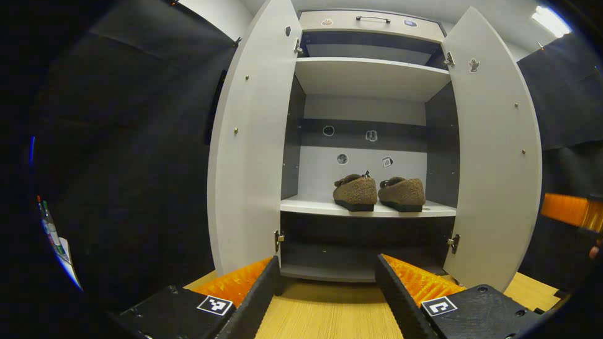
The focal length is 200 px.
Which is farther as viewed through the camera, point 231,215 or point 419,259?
point 419,259

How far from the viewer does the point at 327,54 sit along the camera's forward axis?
25.18 inches

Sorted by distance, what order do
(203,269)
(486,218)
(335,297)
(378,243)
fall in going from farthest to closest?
(203,269), (378,243), (335,297), (486,218)

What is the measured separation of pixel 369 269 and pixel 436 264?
19.9 cm

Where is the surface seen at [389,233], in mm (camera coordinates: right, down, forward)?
(307, 266, 625)

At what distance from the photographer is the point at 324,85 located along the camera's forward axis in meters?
0.663

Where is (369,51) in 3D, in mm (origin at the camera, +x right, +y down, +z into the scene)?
(225, -495, 575)

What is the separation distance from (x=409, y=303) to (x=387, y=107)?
30.77 inches

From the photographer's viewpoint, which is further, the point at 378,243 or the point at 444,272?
the point at 378,243

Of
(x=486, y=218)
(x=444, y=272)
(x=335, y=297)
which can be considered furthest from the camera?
(x=335, y=297)

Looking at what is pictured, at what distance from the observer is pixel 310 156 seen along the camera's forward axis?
76.6cm

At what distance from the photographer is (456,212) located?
1.196ft

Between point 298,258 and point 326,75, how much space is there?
0.646 metres

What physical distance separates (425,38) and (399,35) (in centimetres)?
8.9

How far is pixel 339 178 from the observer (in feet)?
2.459

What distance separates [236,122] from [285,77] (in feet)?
0.833

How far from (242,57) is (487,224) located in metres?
0.541

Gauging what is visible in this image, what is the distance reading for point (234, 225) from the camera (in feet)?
0.897

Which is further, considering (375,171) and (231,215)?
(375,171)

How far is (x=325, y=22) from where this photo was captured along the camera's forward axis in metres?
0.483

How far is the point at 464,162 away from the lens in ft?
1.163

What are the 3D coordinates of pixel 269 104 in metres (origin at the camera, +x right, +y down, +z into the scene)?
(-0.068, -0.148, 0.379)

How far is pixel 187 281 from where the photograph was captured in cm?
77.7
